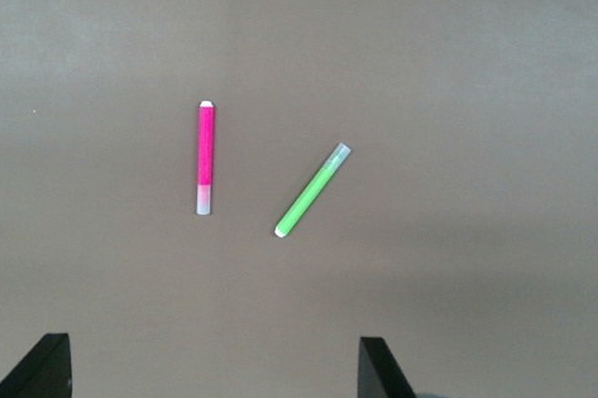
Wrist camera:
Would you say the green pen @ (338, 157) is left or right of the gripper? right
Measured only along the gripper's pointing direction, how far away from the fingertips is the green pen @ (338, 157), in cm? 41 centimetres
